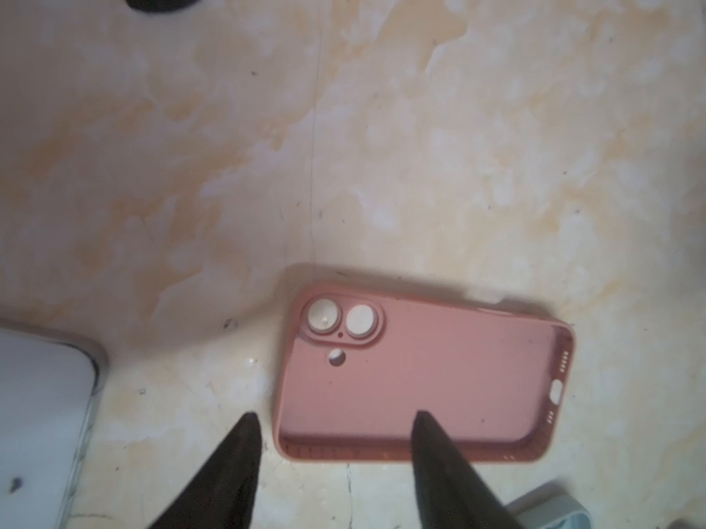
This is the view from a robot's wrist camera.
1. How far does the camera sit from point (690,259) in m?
0.194
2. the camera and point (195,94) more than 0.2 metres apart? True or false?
False
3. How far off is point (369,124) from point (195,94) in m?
0.071
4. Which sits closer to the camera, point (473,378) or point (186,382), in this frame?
point (186,382)
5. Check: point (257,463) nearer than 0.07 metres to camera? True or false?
False
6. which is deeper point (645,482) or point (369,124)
point (645,482)
